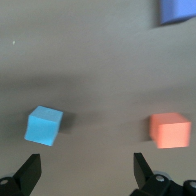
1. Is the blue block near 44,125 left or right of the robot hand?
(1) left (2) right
1
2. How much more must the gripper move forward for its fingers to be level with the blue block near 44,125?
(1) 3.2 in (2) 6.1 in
2
